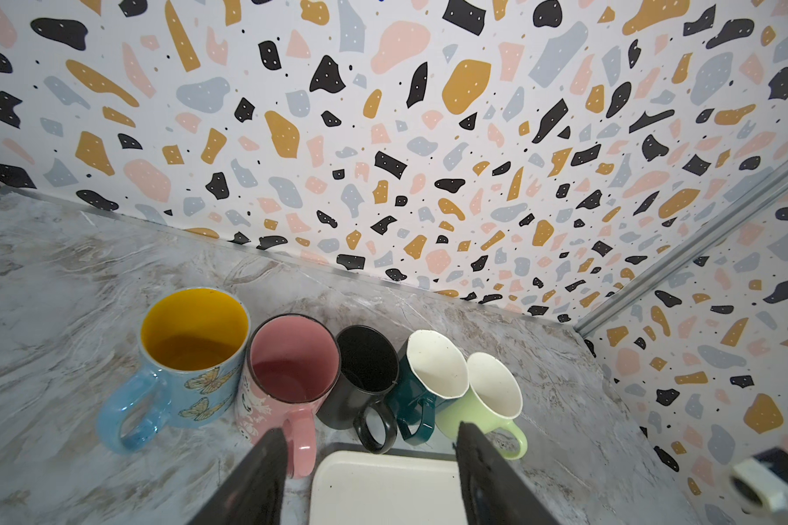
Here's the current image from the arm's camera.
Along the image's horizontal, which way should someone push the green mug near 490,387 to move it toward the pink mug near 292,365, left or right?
Left.
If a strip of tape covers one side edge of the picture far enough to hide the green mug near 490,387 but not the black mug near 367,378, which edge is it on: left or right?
Right.
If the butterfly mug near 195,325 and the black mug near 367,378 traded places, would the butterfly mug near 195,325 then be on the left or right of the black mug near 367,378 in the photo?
Right.
